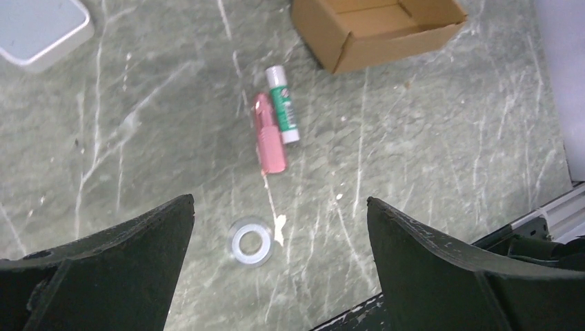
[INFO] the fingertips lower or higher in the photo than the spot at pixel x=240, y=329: Higher
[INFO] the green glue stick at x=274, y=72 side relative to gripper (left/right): Left
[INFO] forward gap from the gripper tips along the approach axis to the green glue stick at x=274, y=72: 0.196 m
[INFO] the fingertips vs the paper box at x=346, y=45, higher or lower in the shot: Lower
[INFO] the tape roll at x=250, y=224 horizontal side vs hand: Left
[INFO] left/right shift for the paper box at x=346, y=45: 0.056 m right
